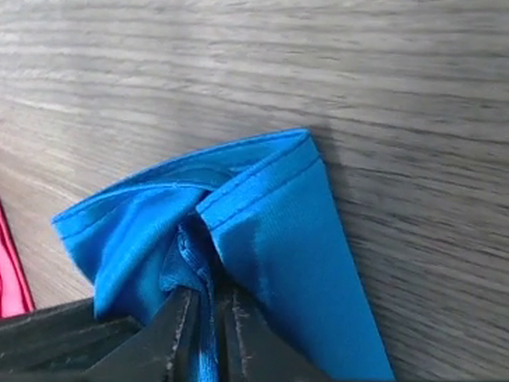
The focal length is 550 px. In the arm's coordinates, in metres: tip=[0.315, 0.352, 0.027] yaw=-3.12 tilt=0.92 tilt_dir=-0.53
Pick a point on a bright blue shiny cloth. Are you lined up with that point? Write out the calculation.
Bright blue shiny cloth: at (245, 206)
Going straight down, the gripper lands at: (241, 286)
Offset right in the picture: about 0.023 m
Offset up in the picture: about 0.038 m
Picture right, in the arm's axes = (cos(yaw), sin(yaw)) = (cos(-3.12), sin(-3.12)) = (-1.000, -0.022)
Picture up, in the arm's axes = (-sin(yaw), cos(yaw)) = (0.022, -1.000)
Move = offset right * picture right + offset up * picture up = 0.023 * (-1.000, -0.022) + 0.038 * (0.022, -1.000) = (-0.022, -0.039) m
Target = tip + move = (0.315, 0.352) + (-0.022, -0.039) = (0.293, 0.313) m
Length of the move = sqrt((-0.022)^2 + (-0.039)^2) = 0.045 m
Lined up (within 0.02 m)? 0.045 >= 0.02, so no
